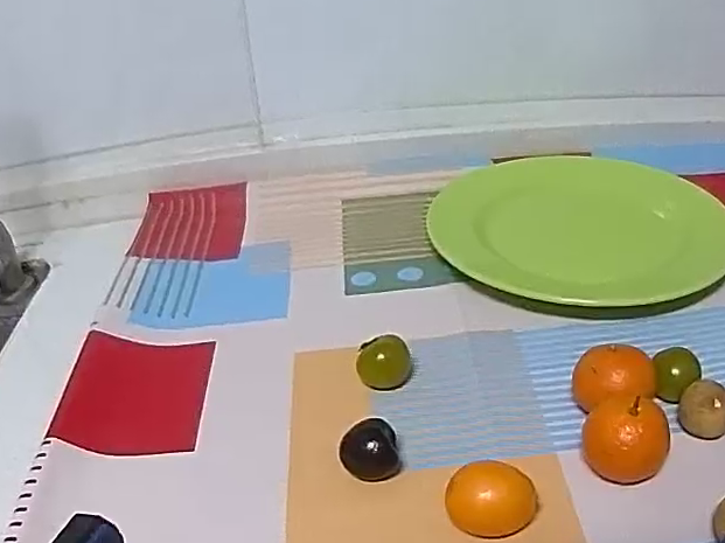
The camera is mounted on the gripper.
**I'm curious how wide the small orange seen at 628,433 is. No need to be exact.**
About 4 cm

**I want the one farther from the camera, the green plate seen at 608,234 or the green fruit seen at 382,360.**
The green plate

